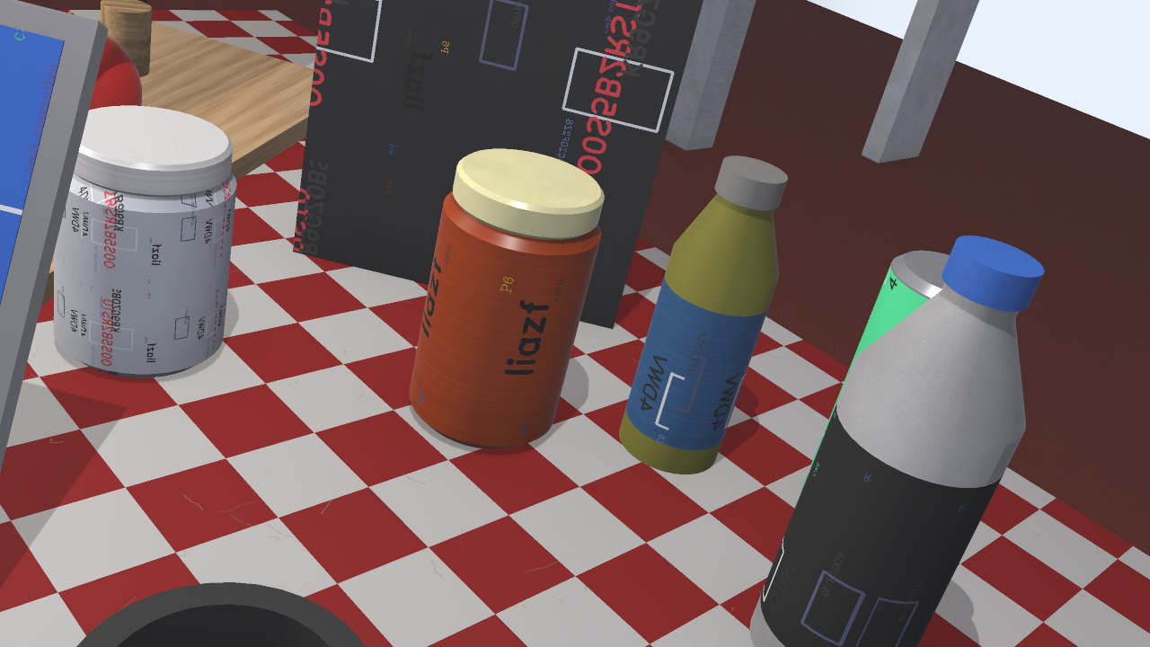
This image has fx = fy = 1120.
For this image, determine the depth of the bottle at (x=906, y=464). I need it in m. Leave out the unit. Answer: 0.385
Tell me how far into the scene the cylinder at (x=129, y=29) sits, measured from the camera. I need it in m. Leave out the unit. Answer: 0.782
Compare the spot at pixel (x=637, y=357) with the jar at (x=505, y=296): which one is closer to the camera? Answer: jar at (x=505, y=296)
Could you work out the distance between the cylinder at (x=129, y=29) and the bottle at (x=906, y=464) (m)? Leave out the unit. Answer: 0.633
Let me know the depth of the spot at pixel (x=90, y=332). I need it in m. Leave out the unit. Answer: 0.501
